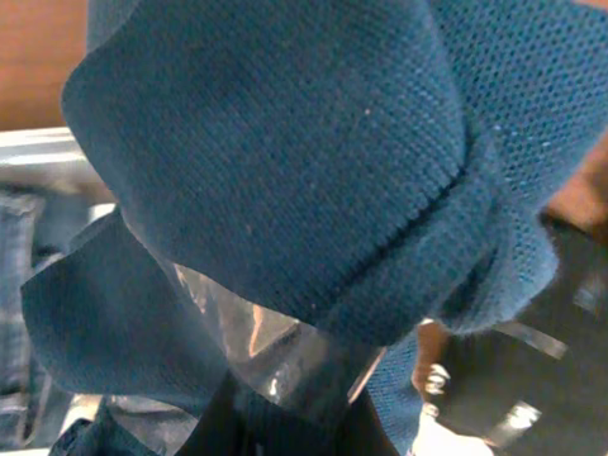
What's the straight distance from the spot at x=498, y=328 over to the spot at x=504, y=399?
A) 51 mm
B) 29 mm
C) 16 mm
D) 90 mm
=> A) 51 mm
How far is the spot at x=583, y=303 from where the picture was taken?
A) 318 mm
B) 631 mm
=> A) 318 mm
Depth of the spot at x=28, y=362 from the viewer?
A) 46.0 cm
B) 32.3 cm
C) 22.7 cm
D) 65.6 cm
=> B) 32.3 cm
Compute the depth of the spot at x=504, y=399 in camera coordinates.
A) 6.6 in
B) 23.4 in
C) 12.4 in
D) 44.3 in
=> C) 12.4 in
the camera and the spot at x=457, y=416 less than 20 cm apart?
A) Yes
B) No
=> B) No
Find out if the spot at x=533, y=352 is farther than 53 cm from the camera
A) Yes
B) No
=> B) No
